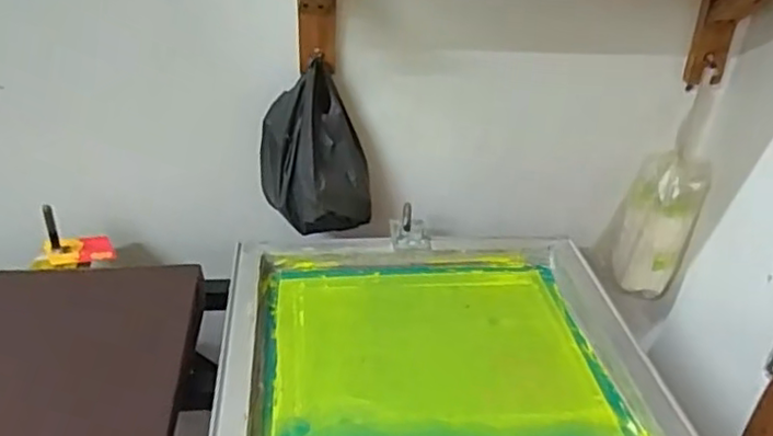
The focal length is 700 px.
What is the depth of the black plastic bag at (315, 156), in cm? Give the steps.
Opposite edges: (309, 63), (368, 222)
Actual span ≈ 23.6 cm
Span in the image = √((368 - 309)² + (222 - 63)²) = 170 px
Depth = focal length · actual span / span in the image = 700 · 23.6 / 170 = 97.2 cm
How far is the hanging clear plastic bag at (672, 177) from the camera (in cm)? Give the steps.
Opposite edges: (710, 84), (627, 291)
Actual span ≈ 35.5 cm
Span in the image = √((710 - 627)² + (291 - 84)²) = 223 px
Depth = focal length · actual span / span in the image = 700 · 35.5 / 223 = 111.4 cm
